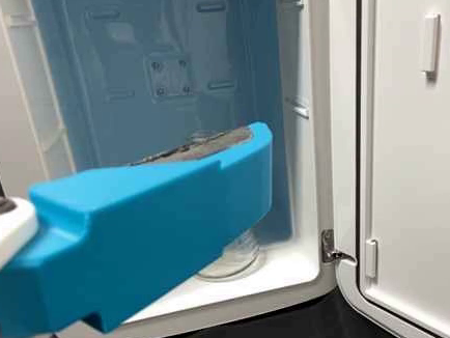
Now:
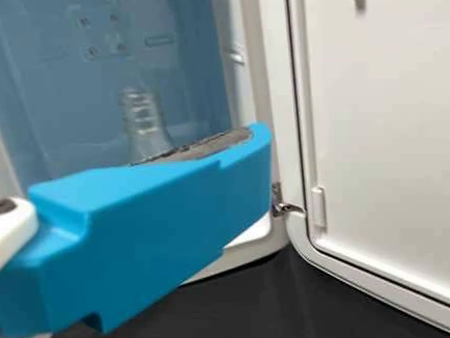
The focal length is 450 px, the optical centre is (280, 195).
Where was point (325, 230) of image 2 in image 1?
[375, 281]
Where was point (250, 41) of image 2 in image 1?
[316, 97]
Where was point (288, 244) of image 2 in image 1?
[336, 290]
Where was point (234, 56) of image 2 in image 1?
[299, 109]
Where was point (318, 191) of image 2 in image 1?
[372, 243]
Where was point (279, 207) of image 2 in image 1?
[329, 254]
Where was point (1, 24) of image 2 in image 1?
[81, 64]
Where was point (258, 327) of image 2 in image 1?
out of view
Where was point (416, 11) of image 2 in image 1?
out of view
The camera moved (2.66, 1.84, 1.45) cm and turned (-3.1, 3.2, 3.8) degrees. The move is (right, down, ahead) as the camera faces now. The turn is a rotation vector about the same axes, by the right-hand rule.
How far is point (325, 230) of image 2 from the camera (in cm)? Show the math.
Match in image 1: (375, 281)
Lens distortion: small
With the camera's turn undone = (375, 281) rotated by (3.1, -3.2, -3.8) degrees = (353, 250)
Parallax in x = 353 - 325 = 28 px
Pixels from centre = 353 - 280 = 73 px
Depth = (focal length * move right - pixels from centre * move ahead) / parallax = (450 * 2.66 - 73 * 1.45) / 28 = (1197 - 105.85) / 28 = 1091.15 / 28 = 39.0 cm
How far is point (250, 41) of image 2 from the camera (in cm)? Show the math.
Match in image 1: (316, 97)
Lens distortion: small
With the camera's turn undone = (316, 97) rotated by (3.1, -3.2, -3.8) degrees = (284, 70)
Parallax in x = 284 - 250 = 34 px
Pixels from centre = 284 - 280 = 4 px
Depth = (focal length * move right - pixels from centre * move ahead) / parallax = (450 * 2.66 - 4 * 1.45) / 34 = (1197 - 5.8) / 34 = 1191.2 / 34 = 35.0 cm
